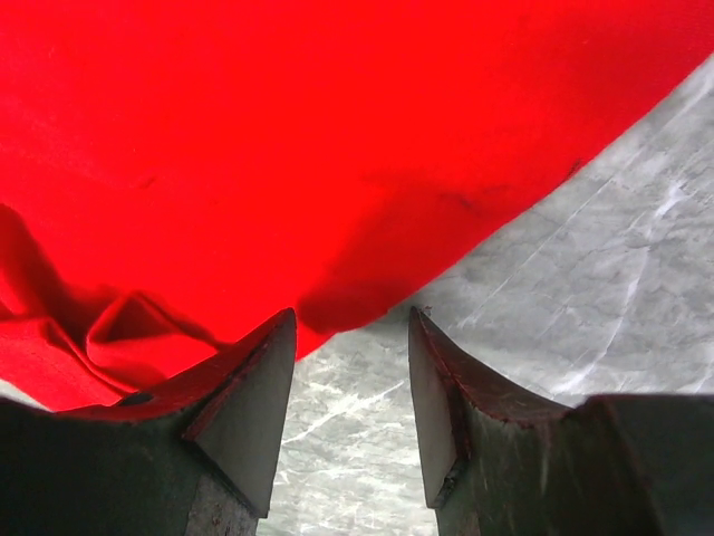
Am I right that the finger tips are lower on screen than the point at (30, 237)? Yes
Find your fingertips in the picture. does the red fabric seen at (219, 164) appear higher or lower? Higher
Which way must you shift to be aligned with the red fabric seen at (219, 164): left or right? Left
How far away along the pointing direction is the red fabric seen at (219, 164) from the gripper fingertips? About 0.019 metres
